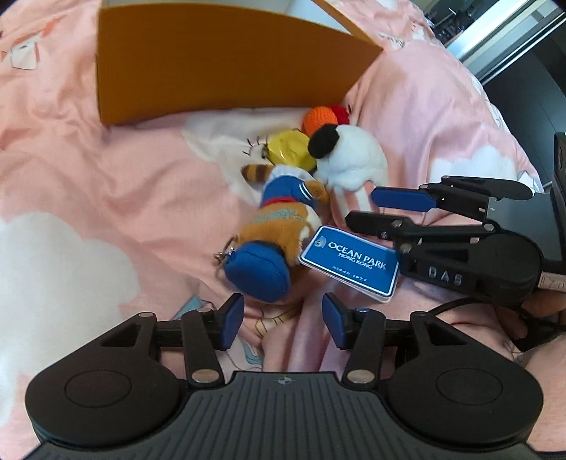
nearer item, the spot at column 131, row 118 vs the spot at column 273, row 448: the spot at column 273, row 448
nearer item, the spot at column 403, row 80 vs the spot at column 133, row 113: the spot at column 133, row 113
nearer item, the spot at column 376, row 157 vs the spot at column 446, row 269: the spot at column 446, row 269
sensor-to-spot at column 215, row 237 distance: 8.2 in
